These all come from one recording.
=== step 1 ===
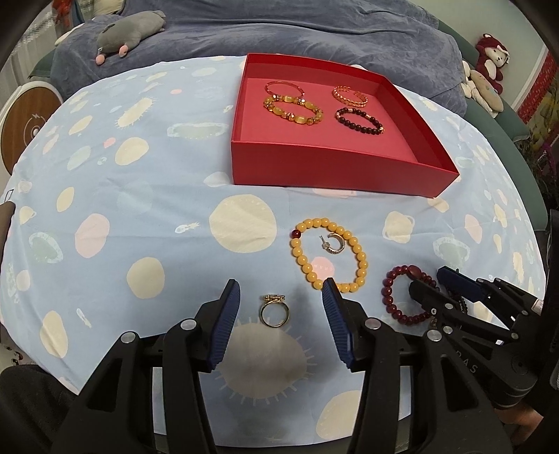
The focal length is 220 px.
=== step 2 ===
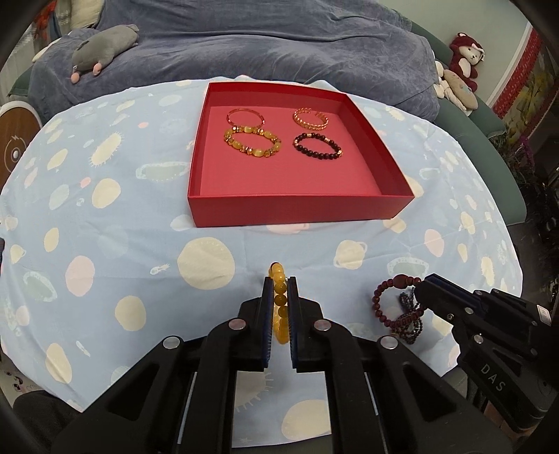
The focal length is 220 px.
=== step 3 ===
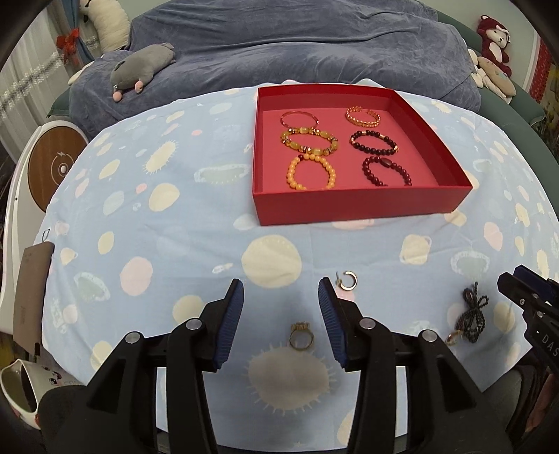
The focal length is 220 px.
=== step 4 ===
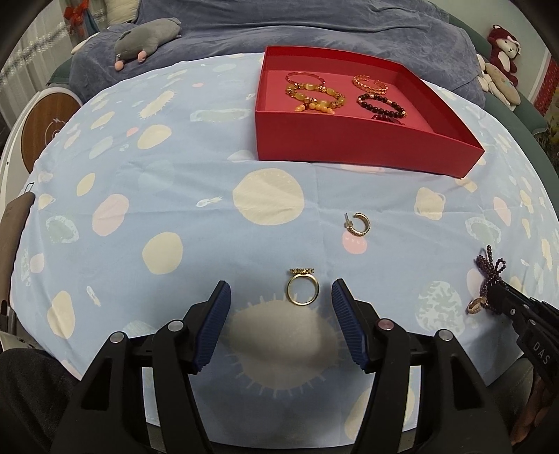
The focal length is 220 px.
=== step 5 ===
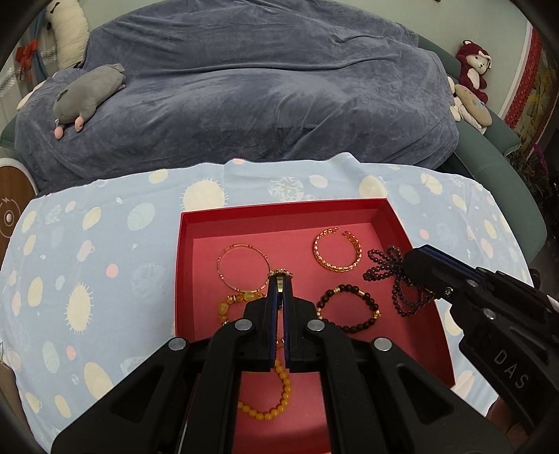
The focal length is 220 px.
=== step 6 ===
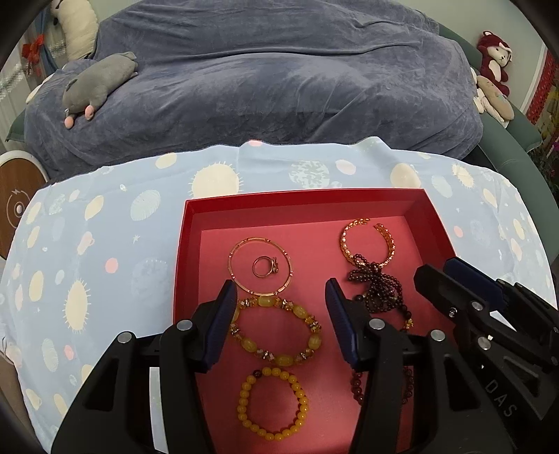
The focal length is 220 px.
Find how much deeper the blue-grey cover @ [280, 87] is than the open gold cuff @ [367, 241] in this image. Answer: 36.2 centimetres
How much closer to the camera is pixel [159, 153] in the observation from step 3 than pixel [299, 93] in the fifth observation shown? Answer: 35.8 centimetres
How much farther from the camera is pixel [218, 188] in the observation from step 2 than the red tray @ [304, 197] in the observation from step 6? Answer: 4.0 centimetres
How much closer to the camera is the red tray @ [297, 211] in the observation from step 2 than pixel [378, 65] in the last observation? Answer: 50.8 centimetres
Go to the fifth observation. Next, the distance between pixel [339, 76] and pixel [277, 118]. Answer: 51.4 centimetres
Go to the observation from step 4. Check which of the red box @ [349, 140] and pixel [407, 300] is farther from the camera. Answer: the red box @ [349, 140]
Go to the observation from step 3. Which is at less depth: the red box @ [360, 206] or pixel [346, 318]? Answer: pixel [346, 318]
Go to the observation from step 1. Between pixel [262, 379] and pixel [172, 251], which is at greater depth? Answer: pixel [172, 251]
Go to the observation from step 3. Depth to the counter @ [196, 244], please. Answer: 20.8 centimetres
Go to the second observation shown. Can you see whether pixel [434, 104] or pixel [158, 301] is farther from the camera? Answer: pixel [434, 104]
